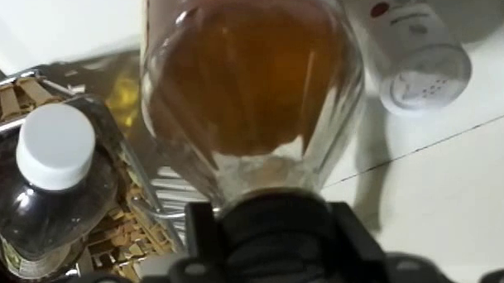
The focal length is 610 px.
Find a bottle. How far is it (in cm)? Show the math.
Pixel: (251, 53)
Endpoints: (144, 37), (352, 37)
Size in pixels = 352 - 144 = 208 px
Actual size ≈ 6.1 cm
Depth = focal length · actual size / size in pixels = 610 · 6.1 / 208 = 17.9 cm
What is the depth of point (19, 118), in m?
0.257
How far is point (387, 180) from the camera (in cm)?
44.7
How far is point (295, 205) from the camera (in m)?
0.148
